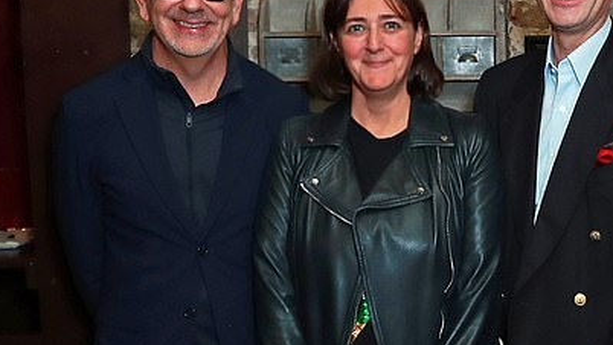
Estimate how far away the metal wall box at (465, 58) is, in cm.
372.9
